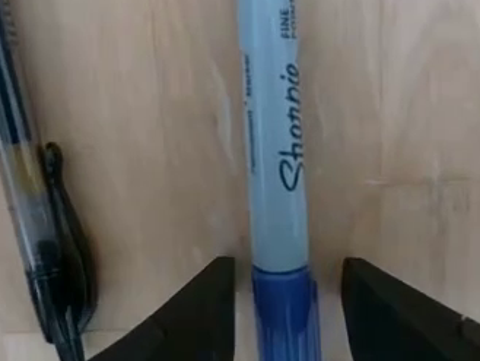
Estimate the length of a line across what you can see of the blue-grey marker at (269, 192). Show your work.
Physical size ~ 1.1 cm
Opposite edges: (248, 194), (305, 190)
Size in pixels = sqrt((305 - 248)**2 + (194 - 190)**2) = 57 px
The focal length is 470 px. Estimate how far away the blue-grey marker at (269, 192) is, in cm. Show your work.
Distance = focal length * physical size / size in pixels = 470 * 1.1 / 57 = 9.1 cm
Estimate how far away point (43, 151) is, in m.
0.094
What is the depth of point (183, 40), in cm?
8.8
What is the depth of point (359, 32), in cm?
8.6
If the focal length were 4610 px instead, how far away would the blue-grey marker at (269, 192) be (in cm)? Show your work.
Distance = focal length * physical size / size in pixels = 4610 * 1.1 / 57 = 89.0 cm
